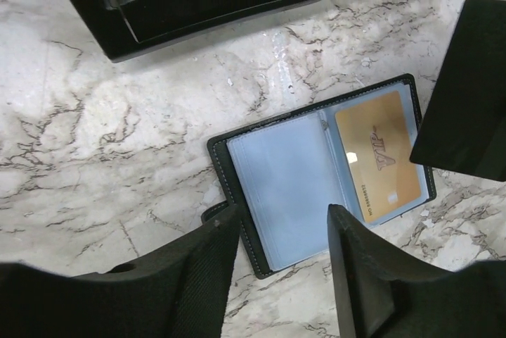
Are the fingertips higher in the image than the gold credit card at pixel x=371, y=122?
No.

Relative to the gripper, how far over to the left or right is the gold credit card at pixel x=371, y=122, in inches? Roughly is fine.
2 inches right.

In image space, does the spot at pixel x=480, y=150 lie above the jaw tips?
Yes.

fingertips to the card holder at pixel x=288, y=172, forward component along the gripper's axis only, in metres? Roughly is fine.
0.05 metres.

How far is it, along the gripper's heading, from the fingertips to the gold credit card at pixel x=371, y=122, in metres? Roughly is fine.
0.08 metres.

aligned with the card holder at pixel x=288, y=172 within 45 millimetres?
Yes.

